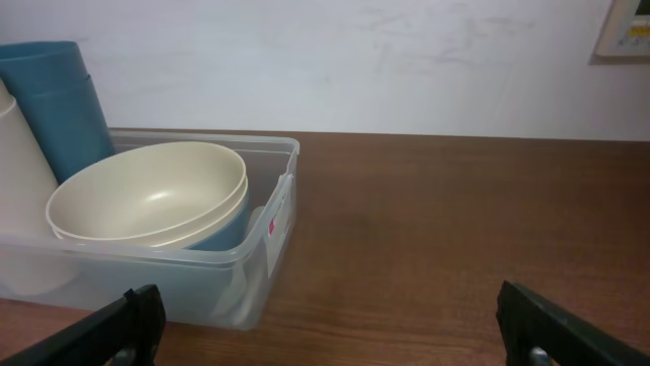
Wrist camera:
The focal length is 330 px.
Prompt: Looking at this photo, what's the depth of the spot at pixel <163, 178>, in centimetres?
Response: 37.5

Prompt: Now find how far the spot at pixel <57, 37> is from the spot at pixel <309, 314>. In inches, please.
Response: 27.2

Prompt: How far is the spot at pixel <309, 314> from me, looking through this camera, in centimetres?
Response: 28.8

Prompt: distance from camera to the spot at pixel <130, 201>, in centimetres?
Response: 35.7

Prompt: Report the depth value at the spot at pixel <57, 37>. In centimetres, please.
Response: 60.4

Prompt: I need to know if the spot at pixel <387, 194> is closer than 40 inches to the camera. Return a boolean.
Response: true

